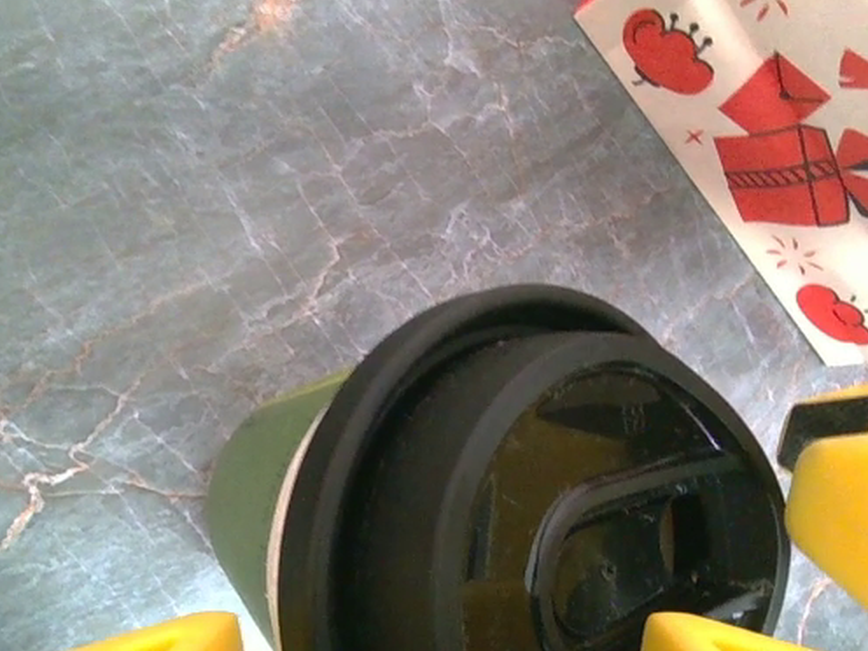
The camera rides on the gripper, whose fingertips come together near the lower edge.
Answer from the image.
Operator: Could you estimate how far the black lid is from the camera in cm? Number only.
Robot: 9.5
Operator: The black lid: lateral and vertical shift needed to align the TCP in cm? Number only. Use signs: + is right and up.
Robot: 1.1, 1.9
